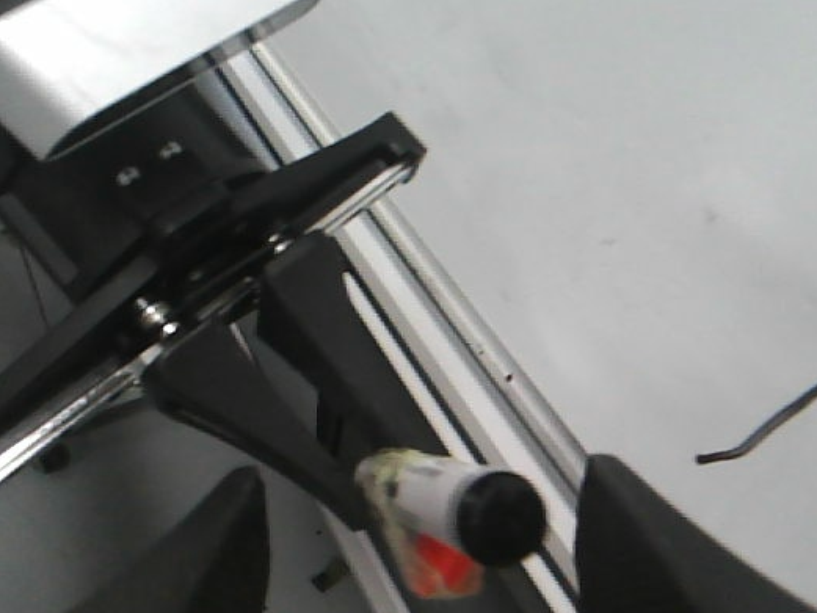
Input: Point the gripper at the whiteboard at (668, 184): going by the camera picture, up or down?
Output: up
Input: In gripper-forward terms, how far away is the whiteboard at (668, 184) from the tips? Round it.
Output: 13 cm
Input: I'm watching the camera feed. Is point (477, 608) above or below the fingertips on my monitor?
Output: below
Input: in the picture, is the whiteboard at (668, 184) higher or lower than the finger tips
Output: higher
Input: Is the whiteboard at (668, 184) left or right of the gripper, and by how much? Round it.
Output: right by 7 cm
